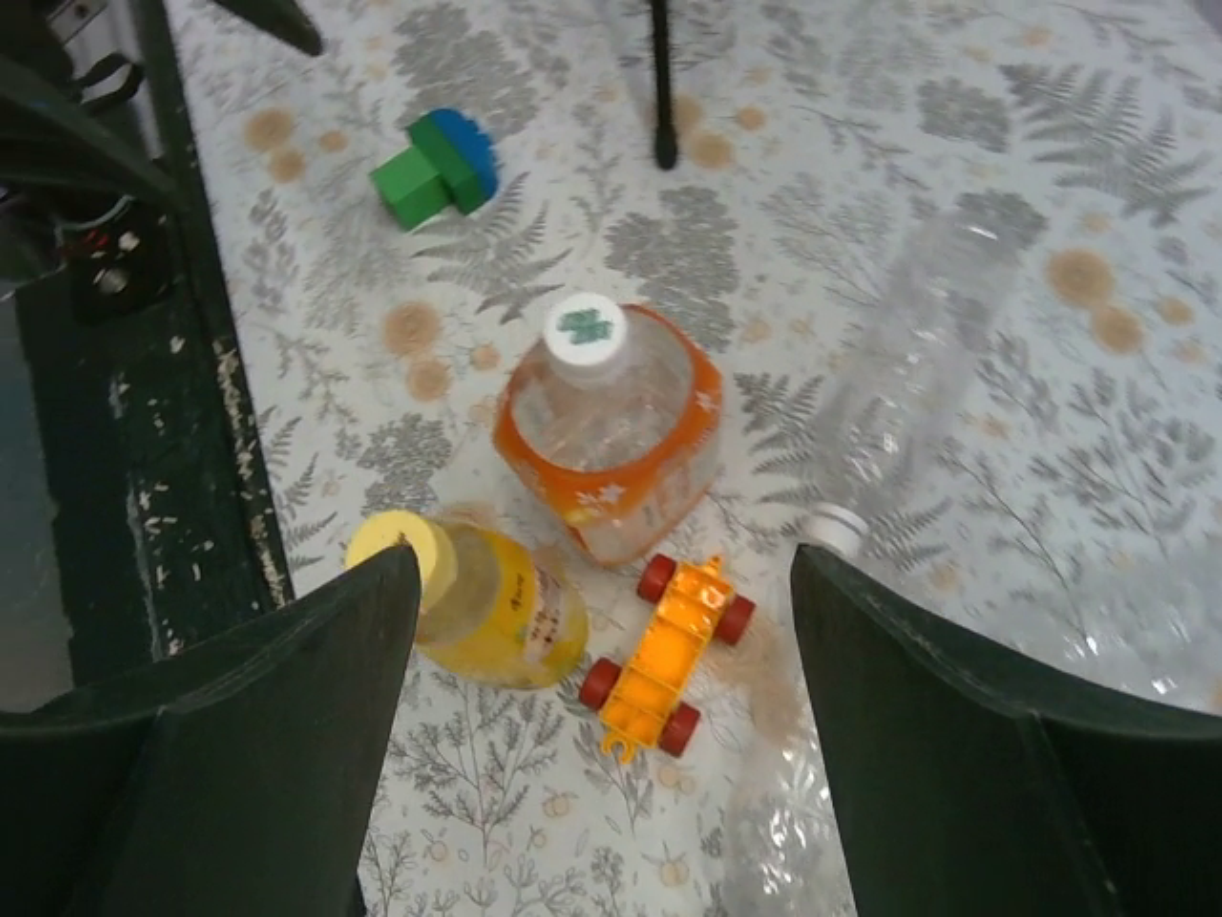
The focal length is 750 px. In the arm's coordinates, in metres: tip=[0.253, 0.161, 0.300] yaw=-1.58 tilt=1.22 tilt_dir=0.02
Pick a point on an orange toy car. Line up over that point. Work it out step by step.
Orange toy car: at (638, 698)
Where the gripper would land: (647, 670)
Offset right in the picture ≈ -0.005 m
Offset up in the picture ≈ -0.014 m
Picture right, in the arm's axes = (cos(yaw), sin(yaw)) = (cos(-1.58), sin(-1.58)) = (-0.009, -1.000)
Picture up, in the arm's axes = (-sin(yaw), cos(yaw)) = (1.000, -0.009)
Move = offset right × picture right + offset up × picture up = -0.005 × (-0.009, -1.000) + (-0.014) × (1.000, -0.009) = (-0.014, 0.005) m
Goal = tip + move = (0.253, 0.161) + (-0.014, 0.005) = (0.239, 0.166) m
Length of the move = √((-0.014)² + 0.005²) = 0.015 m
Lined up to begin with (within 0.02 m)? 0.015 < 0.02, so yes
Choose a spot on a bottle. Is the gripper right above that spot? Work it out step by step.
Bottle: at (503, 621)
Where the gripper would land: (647, 670)
Offset right in the picture ≈ -0.048 m
Offset up in the picture ≈ 0.007 m
Picture right, in the arm's axes = (cos(yaw), sin(yaw)) = (cos(-1.58), sin(-1.58)) = (-0.009, -1.000)
Picture up, in the arm's axes = (-sin(yaw), cos(yaw)) = (1.000, -0.009)
Move = offset right × picture right + offset up × picture up = -0.048 × (-0.009, -1.000) + 0.007 × (1.000, -0.009) = (0.007, 0.048) m
Goal = tip + move = (0.253, 0.161) + (0.007, 0.048) = (0.260, 0.209) m
Length of the move = √(0.007² + 0.048²) = 0.049 m
Lined up (within 0.02 m)? 0.049 ≥ 0.02, so no
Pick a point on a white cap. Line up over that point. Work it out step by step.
White cap: at (837, 530)
Where the gripper would land: (647, 670)
Offset right in the picture ≈ 0.099 m
Offset up in the picture ≈ 0.067 m
Picture right, in the arm's axes = (cos(yaw), sin(yaw)) = (cos(-1.58), sin(-1.58)) = (-0.009, -1.000)
Picture up, in the arm's axes = (-sin(yaw), cos(yaw)) = (1.000, -0.009)
Move = offset right × picture right + offset up × picture up = 0.099 × (-0.009, -1.000) + 0.067 × (1.000, -0.009) = (0.066, -0.100) m
Goal = tip + move = (0.253, 0.161) + (0.066, -0.100) = (0.319, 0.061) m
Length of the move = √(0.066² + (-0.100)²) = 0.120 m
Lined up to begin with (within 0.02 m)? 0.120 ≥ 0.02, so no
